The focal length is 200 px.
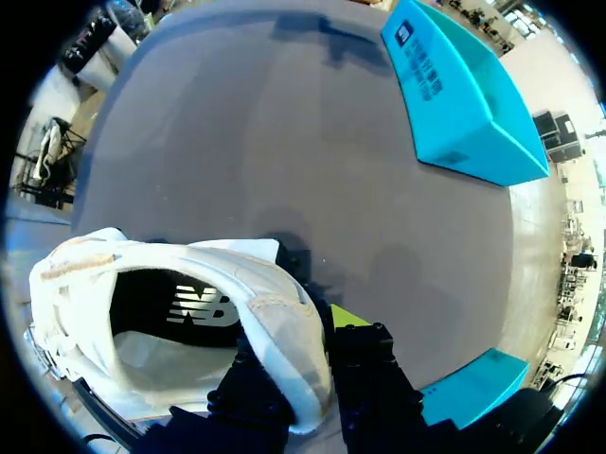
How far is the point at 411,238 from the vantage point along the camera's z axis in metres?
0.250

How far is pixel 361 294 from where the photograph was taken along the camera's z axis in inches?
9.29

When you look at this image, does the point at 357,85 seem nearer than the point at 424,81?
No

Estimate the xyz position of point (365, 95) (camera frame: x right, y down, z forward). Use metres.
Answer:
(0.076, -0.213, 0.248)

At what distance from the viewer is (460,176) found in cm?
27.3

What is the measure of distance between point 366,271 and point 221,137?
252 millimetres

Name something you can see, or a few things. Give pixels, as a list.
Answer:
- dark insole [185,306]

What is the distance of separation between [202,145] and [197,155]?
0.050 feet

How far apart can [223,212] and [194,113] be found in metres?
0.159

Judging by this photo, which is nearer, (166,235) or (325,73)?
(166,235)

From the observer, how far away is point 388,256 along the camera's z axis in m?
0.243

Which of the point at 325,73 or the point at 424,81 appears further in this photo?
the point at 325,73

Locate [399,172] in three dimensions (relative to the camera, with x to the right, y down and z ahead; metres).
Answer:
(0.114, -0.083, 0.250)

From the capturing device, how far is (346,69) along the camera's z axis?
0.804 ft

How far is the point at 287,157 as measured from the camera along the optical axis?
0.741 ft

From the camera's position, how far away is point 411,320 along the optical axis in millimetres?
248

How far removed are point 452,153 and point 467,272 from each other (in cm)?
20.3

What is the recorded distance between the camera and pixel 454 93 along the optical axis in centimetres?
15.3
